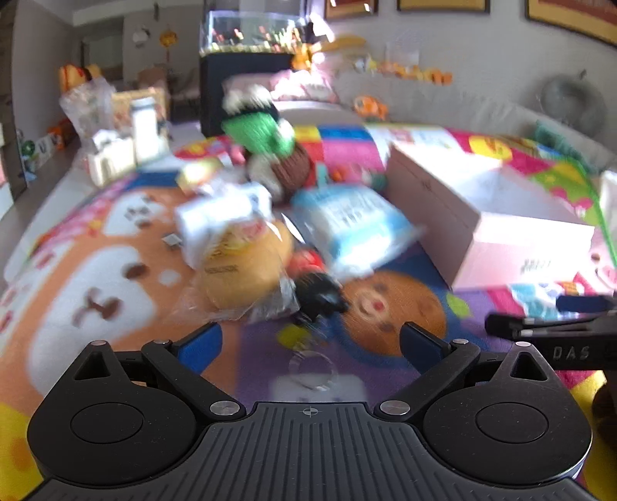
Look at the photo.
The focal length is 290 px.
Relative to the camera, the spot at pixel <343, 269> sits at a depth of 192 mm.
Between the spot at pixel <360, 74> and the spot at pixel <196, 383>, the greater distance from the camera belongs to the spot at pixel <360, 74>.
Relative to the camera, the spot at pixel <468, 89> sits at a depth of 1180 mm.
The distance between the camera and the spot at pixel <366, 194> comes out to 234 mm.
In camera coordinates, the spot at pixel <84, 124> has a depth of 644 mm.
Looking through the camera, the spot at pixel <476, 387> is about 62 mm away.
